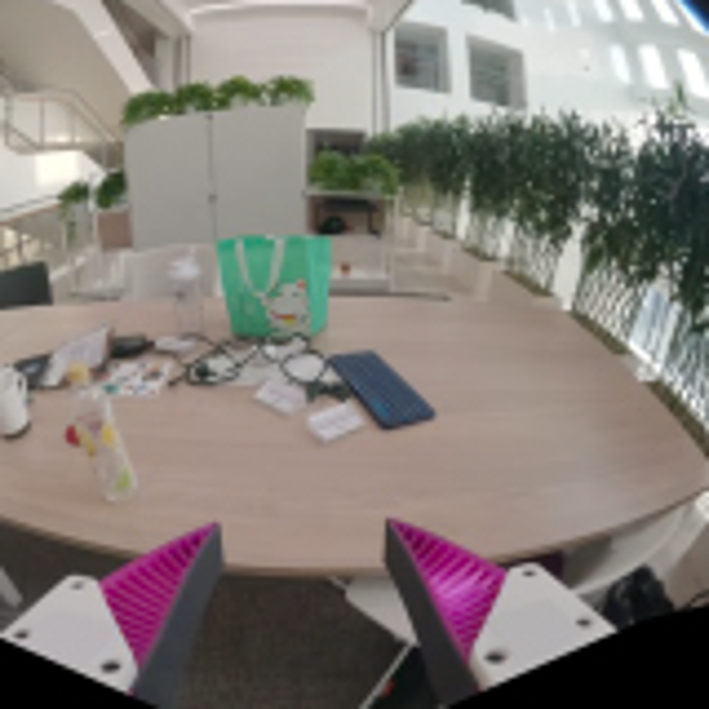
Give me the range from the camera to the green tote bag at pixel 276,281. Tell me briefly.
About 91.9 cm.
Hey, which is nearer the camera, the white cabinet at pixel 214,183 or pixel 112,432? Answer in a sentence.
It's pixel 112,432.
Under 200 cm from the camera, pixel 161,259? True or false?
true
Please tell me the depth of pixel 197,228 as seen from the camera. Tell me briefly.
Close to 306.0 cm.
How far would I have to move to get from the white cabinet at pixel 214,183 to pixel 112,432 in a straight line? Tell me briefly.
Approximately 304.1 cm.
